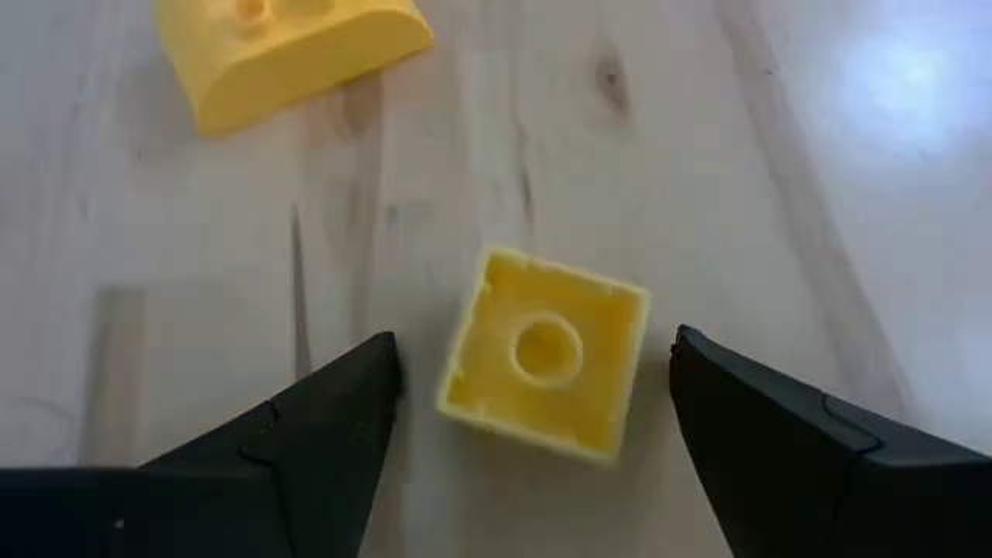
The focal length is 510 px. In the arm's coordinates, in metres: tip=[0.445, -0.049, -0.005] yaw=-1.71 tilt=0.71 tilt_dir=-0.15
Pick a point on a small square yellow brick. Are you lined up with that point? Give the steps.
Small square yellow brick: pixel (543, 354)
Spot straight below the gripper: (542, 360)
Offset right in the image: about -0.001 m
Offset up in the image: about -0.002 m
Image right, in the arm's axes = (cos(yaw), sin(yaw)) = (cos(-1.71), sin(-1.71)) = (-0.139, -0.990)
Image up, in the arm's axes = (-sin(yaw), cos(yaw)) = (0.990, -0.139)
Move = offset right * image right + offset up * image up = -0.001 * (-0.139, -0.990) + (-0.002) * (0.990, -0.139) = (-0.002, 0.001) m
Goal = tip + move = (0.445, -0.049) + (-0.002, 0.001) = (0.443, -0.048) m
Length of the move = sqrt((-0.002)^2 + 0.001^2) = 0.002 m
Lined up (within 0.02 m)? 0.002 < 0.02, so yes
